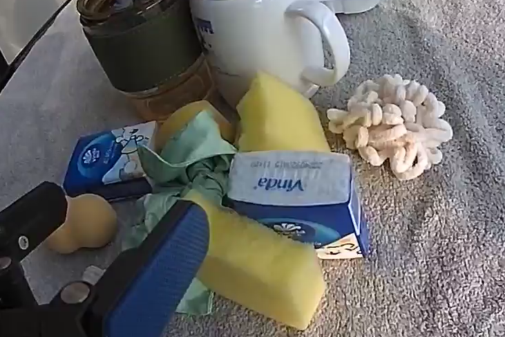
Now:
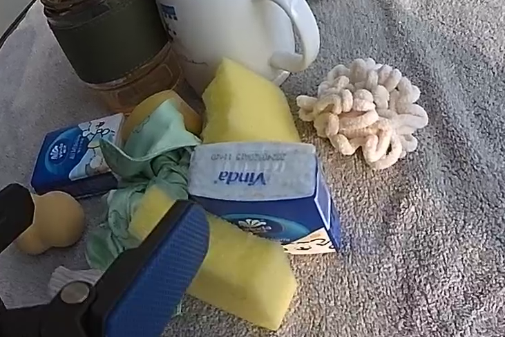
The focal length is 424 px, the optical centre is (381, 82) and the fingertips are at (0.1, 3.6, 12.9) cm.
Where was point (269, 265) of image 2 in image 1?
[301, 267]
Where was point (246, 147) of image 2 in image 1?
[284, 156]
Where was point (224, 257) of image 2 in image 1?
[257, 259]
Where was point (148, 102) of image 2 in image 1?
[184, 111]
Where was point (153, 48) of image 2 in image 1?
[187, 59]
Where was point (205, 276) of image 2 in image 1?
[237, 276]
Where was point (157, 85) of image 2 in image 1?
[190, 95]
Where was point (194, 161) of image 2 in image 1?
[234, 168]
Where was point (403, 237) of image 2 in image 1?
[427, 244]
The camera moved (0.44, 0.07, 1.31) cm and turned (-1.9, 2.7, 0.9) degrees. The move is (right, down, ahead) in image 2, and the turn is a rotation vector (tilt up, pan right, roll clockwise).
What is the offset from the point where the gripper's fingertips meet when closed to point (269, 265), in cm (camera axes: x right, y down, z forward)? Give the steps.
Same point in image 1: (301, 267)
Lens distortion: too large to triangulate
Depth ~ 15.2 cm
Right of the camera ~ -4.4 cm
Down from the camera ~ 7.2 cm
From the fingertips = (right, down, depth) - fingertips = (-4.4, 7.2, 15.2) - (0.1, 3.6, 12.9) = (-4.5, 3.6, 2.3) cm
If I closed now, would that point be between the fingertips? no
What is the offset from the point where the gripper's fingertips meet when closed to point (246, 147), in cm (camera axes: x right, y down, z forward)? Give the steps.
Same point in image 1: (284, 156)
Lens distortion: too large to triangulate
Depth ~ 16.3 cm
Right of the camera ~ -5.4 cm
Down from the camera ~ 2.6 cm
From the fingertips = (right, down, depth) - fingertips = (-5.4, 2.6, 16.3) - (0.1, 3.6, 12.9) = (-5.5, -1.0, 3.4) cm
If I closed now, would that point be between the fingertips? no
